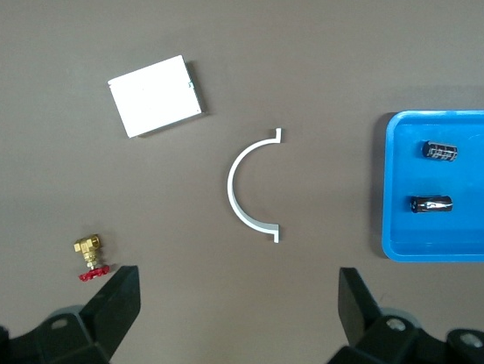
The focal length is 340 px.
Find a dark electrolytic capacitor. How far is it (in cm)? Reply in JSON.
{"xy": [421, 203], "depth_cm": 58.3}
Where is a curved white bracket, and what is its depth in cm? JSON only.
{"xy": [270, 228], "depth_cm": 59.7}
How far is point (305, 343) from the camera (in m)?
0.641
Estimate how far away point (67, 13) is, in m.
0.577
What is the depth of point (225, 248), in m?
0.621
